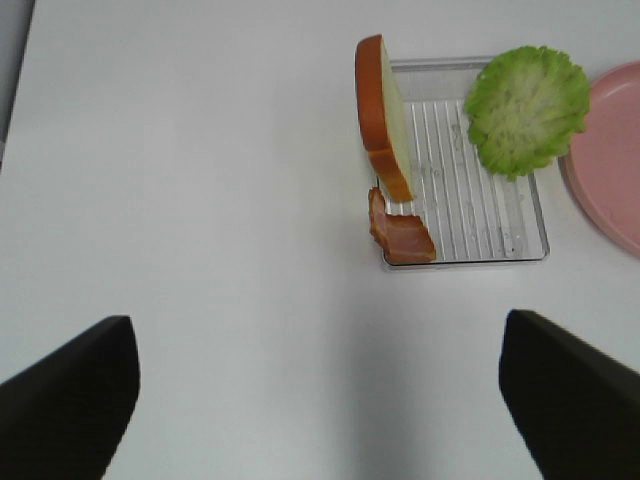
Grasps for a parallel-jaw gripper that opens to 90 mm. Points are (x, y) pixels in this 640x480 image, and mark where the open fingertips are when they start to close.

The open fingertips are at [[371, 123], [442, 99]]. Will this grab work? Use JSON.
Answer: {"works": false, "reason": "finger_hits_object"}

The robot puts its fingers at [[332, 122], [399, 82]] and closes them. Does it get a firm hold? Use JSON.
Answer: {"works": true}

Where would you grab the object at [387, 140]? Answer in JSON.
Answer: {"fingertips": [[337, 128], [394, 105]]}

